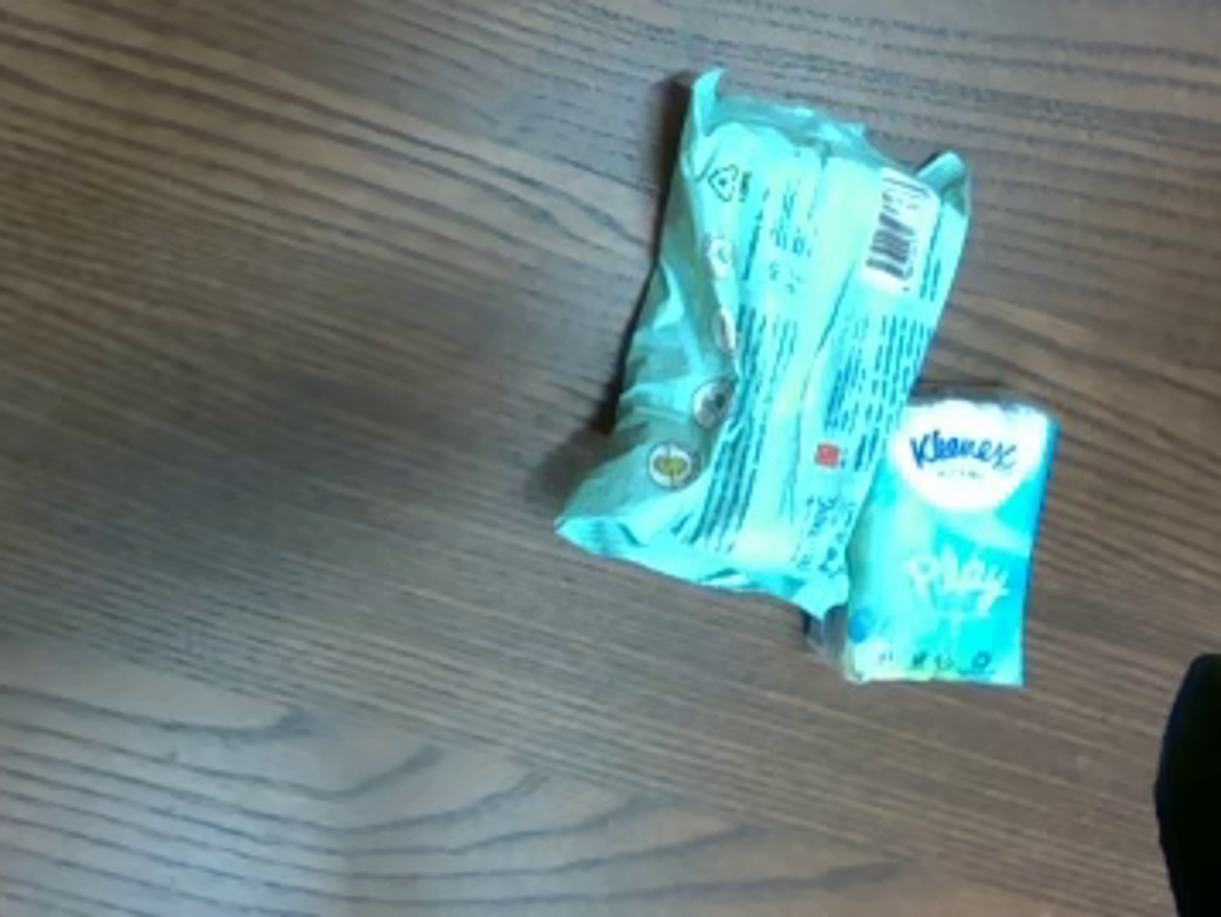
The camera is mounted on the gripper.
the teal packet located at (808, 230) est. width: 6.8 cm
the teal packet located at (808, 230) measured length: 11.9 cm
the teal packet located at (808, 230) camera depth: 26.9 cm
